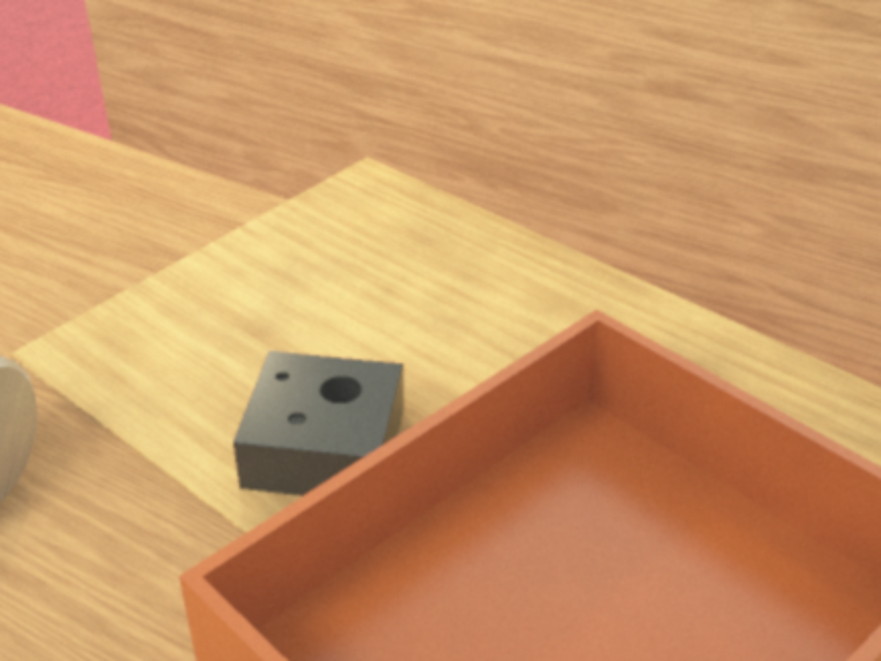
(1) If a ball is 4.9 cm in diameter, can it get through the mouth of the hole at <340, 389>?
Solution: No
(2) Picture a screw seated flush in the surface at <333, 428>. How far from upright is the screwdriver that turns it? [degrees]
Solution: 0 degrees
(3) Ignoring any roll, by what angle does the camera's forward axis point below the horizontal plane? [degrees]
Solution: 38 degrees
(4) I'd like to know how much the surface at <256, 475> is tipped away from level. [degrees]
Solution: 90 degrees
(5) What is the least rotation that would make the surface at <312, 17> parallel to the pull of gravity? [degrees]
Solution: 0 degrees
